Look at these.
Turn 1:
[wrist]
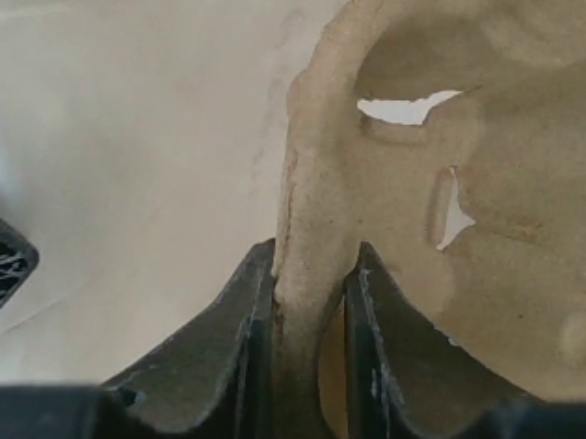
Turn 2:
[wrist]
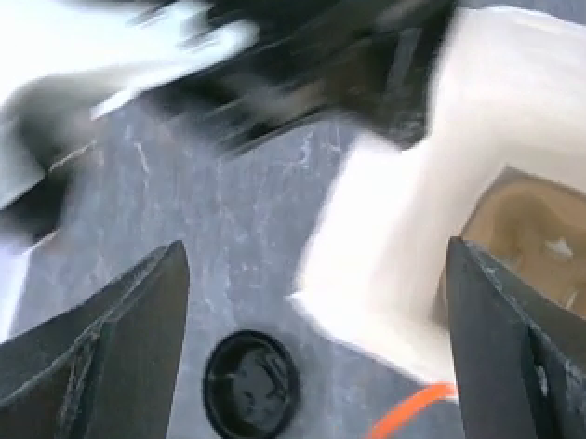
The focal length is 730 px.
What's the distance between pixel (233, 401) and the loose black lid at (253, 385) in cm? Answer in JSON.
{"estimate_cm": 2.3}

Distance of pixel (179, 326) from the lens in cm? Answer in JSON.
{"estimate_cm": 14.6}

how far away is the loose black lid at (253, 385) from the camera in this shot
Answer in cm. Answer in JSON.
{"estimate_cm": 59.9}

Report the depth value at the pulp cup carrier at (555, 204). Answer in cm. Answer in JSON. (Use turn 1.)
{"estimate_cm": 19.3}

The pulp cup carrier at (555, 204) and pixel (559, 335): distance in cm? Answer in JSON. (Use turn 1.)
{"estimate_cm": 3.5}

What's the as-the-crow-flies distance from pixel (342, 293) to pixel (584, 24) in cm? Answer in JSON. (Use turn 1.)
{"estimate_cm": 9.1}

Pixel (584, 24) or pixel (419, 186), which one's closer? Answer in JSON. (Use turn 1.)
{"estimate": "pixel (584, 24)"}

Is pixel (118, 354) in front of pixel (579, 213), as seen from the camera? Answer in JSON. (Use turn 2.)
{"estimate": true}

